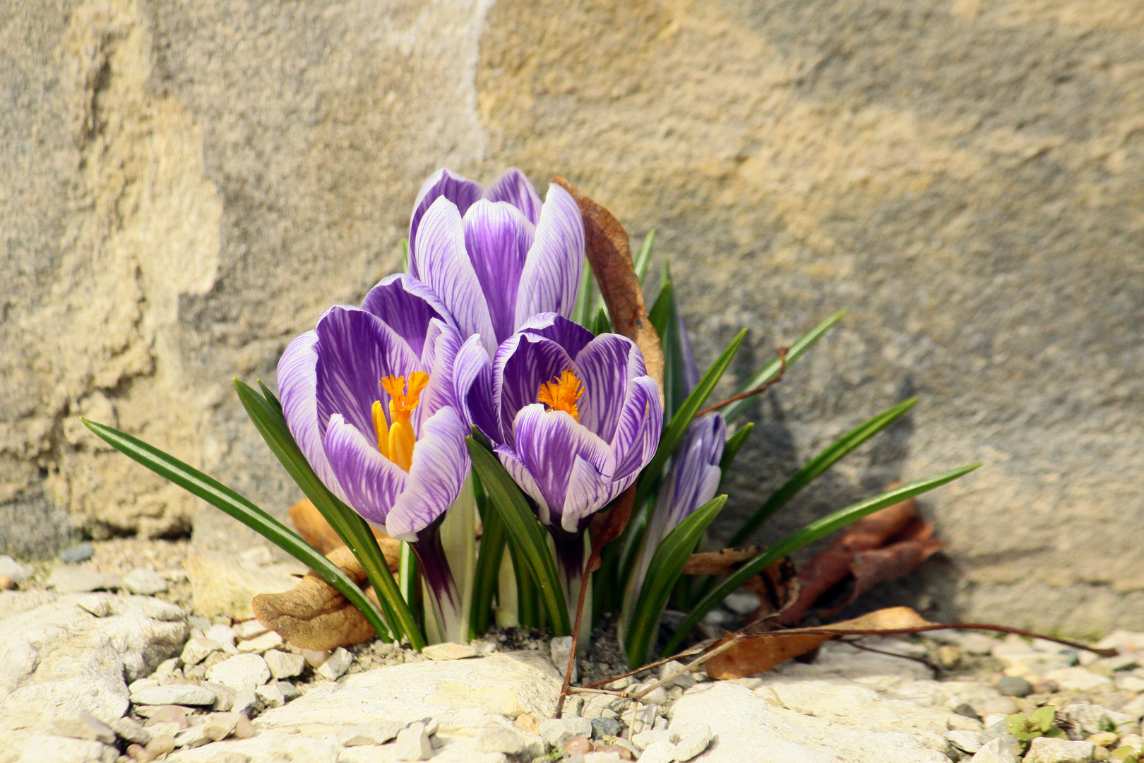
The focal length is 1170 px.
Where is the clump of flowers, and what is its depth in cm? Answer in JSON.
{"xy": [518, 430], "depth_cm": 24.9}
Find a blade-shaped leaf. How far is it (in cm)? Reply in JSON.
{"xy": [241, 515], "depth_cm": 28.7}
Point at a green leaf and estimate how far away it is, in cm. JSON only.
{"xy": [808, 539], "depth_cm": 30.1}
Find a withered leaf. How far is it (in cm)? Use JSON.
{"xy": [796, 643], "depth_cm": 30.1}
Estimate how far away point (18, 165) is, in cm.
34.0
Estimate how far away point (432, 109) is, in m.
0.347
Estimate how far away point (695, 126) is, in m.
0.343
